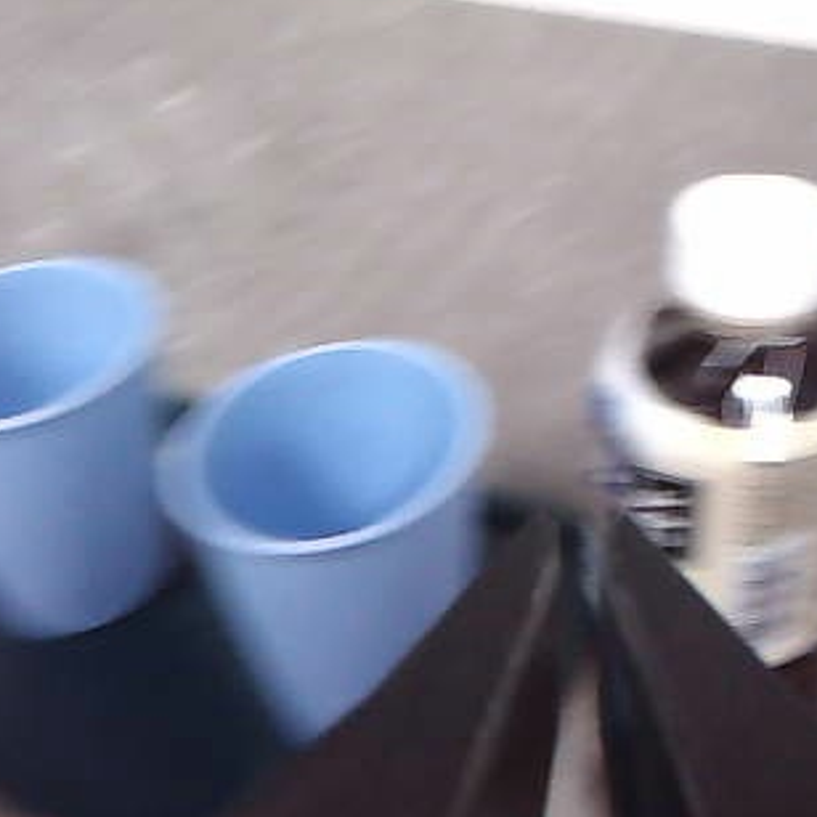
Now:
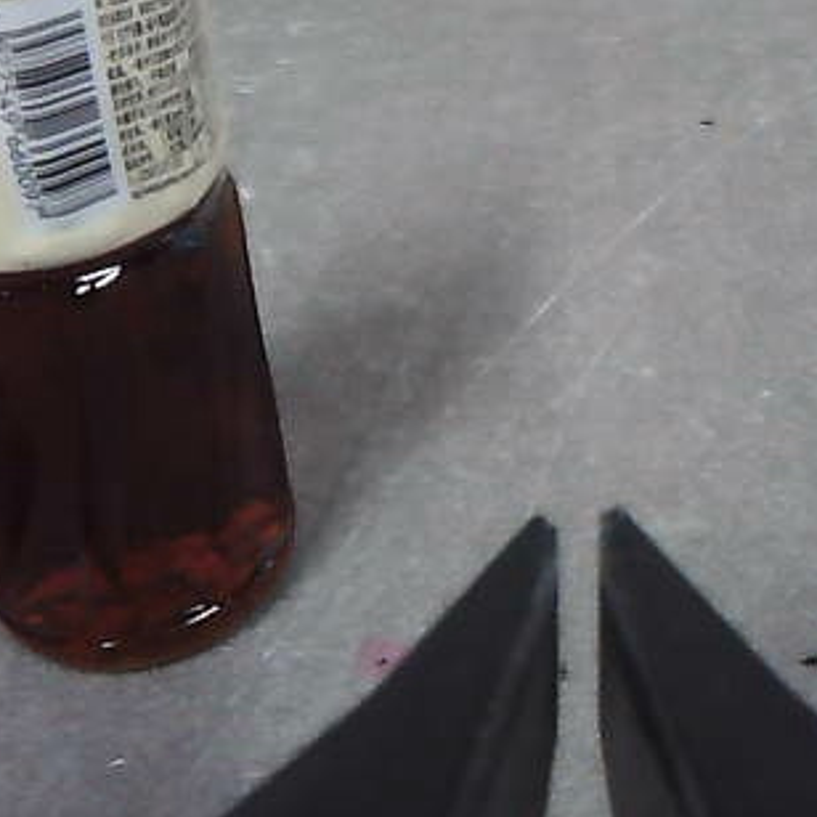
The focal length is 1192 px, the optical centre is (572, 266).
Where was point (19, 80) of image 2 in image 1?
[755, 581]
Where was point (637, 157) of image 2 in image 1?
out of view
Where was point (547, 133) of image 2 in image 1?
out of view
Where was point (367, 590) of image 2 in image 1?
out of view
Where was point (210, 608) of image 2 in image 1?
out of view
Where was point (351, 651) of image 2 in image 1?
out of view
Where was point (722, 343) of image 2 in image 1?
out of view
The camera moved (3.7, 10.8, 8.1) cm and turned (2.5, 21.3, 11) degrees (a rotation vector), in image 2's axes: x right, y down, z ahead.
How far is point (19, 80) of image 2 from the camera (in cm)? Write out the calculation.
Match in image 1: (755, 581)
Lens distortion: small
Corrected for the turn = (755, 581) rotated by (-2.5, -21.3, -11) degrees = (372, 640)
Shift in y = 640 − 80 = 560 px
Pixels from centre = 640 − 266 = 374 px
Depth = (focal length × move down − pixels from centre × move ahead) / shift = (1192 × 10.8 − 374 × 8.1) / 560 = (12873.6 − 3029.4) / 560 = 9844.2 / 560 = 17.6 cm
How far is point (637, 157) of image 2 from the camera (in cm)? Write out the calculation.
Match in image 1: out of view, so can't triangulate
Estimated depth ≈ 42.7 cm
